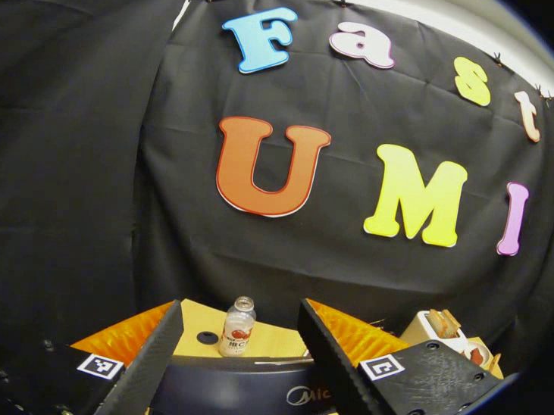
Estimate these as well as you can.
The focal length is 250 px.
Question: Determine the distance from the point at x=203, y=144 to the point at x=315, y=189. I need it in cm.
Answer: Around 34.8 cm.

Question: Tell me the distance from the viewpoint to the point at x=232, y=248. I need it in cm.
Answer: Roughly 65.7 cm from the viewpoint.

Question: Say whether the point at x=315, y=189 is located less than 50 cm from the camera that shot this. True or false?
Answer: false

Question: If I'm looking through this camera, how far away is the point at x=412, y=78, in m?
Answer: About 0.598 m from the camera.

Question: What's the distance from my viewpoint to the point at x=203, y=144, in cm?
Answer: 64.8 cm or so.

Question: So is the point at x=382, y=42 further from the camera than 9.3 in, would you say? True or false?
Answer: true

